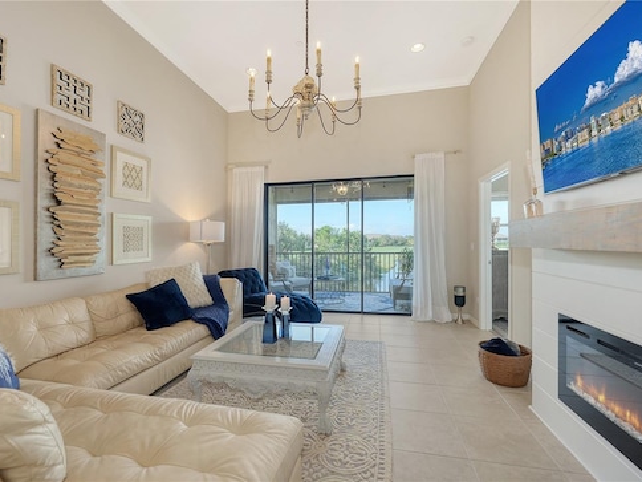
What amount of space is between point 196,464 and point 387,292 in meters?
4.41

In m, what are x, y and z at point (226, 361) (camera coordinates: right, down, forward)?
(-0.63, 0.80, 2.01)

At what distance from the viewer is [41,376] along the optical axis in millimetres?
1783

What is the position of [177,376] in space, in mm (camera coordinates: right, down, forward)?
(-1226, 1146, 2553)

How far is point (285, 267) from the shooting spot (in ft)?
18.0

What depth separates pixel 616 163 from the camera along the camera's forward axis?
1491 millimetres

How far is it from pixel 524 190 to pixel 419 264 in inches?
78.7

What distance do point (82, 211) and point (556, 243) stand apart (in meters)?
3.58

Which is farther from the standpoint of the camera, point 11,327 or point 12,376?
point 11,327

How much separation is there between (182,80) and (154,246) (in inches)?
89.7

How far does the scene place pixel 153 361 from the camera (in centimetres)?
226

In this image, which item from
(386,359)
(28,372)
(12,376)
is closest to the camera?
(12,376)

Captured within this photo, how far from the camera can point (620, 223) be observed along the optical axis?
4.44 ft

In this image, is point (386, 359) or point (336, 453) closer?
point (336, 453)

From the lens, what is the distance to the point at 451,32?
3548 millimetres

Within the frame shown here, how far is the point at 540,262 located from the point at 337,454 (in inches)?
72.4

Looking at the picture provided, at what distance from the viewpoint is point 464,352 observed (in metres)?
3.42

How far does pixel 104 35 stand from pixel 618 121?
4021mm

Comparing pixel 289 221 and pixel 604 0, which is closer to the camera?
pixel 604 0

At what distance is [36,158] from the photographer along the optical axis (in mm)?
2286

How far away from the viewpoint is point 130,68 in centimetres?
321

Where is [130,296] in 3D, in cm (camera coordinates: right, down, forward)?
(-174, 51, 273)

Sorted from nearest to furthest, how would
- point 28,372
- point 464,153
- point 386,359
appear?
point 28,372 < point 386,359 < point 464,153
